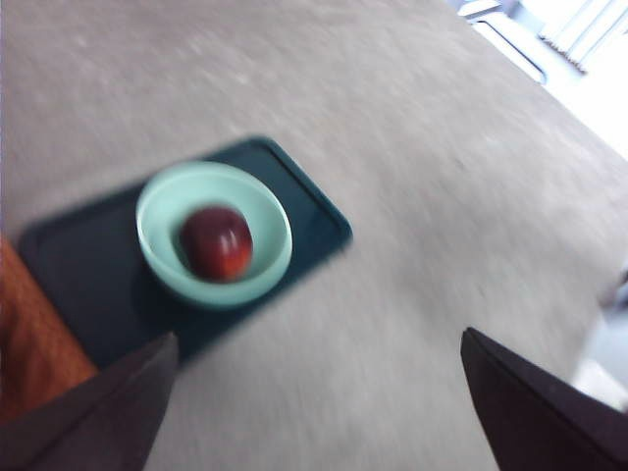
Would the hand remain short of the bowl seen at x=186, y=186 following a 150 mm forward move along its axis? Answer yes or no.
Yes
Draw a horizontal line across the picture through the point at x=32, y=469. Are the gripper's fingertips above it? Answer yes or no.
Yes
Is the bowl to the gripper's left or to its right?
left
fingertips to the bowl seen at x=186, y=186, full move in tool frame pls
Left 117 mm, down 24 mm, forward 271 mm
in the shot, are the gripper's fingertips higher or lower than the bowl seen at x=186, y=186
Lower
